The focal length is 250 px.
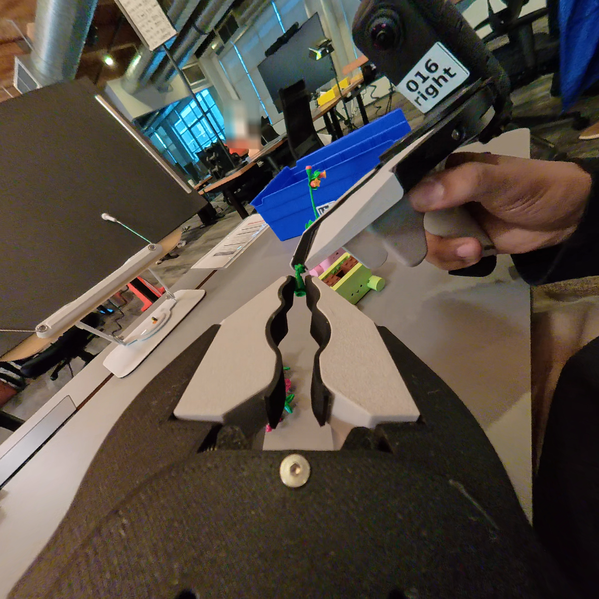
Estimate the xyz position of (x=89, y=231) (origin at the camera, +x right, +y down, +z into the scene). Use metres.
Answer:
(-0.346, -0.113, 0.414)

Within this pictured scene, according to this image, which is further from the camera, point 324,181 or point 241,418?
point 324,181

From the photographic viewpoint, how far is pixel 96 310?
144.53 inches

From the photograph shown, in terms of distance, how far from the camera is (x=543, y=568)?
0.137 feet

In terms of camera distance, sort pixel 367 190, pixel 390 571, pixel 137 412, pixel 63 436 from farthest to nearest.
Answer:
pixel 63 436 → pixel 367 190 → pixel 137 412 → pixel 390 571

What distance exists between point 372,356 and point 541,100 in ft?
10.22

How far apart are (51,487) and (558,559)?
49.6cm

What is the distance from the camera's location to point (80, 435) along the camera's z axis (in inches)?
14.98

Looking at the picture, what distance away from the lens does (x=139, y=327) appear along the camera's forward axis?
57.8 cm

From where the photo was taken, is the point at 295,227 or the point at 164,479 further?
the point at 295,227

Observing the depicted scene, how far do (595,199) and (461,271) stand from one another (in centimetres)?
8.0

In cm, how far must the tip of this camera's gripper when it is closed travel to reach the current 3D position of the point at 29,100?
58.8

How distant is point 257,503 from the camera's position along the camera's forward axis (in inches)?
1.80

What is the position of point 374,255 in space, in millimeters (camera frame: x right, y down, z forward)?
(57, -33, 191)

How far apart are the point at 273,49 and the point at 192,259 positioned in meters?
4.68

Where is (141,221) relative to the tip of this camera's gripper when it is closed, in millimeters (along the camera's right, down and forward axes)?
(-282, -125, 295)

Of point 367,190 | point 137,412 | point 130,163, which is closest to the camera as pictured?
point 137,412

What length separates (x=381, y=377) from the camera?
0.07 m

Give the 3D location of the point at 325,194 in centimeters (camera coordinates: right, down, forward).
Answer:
(4.7, -18.6, 44.5)

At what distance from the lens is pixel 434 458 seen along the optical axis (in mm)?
56

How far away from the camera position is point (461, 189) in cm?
14.2

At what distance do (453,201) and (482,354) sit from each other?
12.0cm

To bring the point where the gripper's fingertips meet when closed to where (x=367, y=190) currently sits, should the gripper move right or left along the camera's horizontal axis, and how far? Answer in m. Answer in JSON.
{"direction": "right", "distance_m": 0.036}

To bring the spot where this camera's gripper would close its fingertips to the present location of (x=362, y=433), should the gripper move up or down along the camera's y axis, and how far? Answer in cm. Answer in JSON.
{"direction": "down", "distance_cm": 4.6}

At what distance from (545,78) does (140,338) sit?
377.4 cm

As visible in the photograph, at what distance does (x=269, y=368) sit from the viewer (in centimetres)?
7.7

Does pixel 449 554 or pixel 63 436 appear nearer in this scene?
pixel 449 554
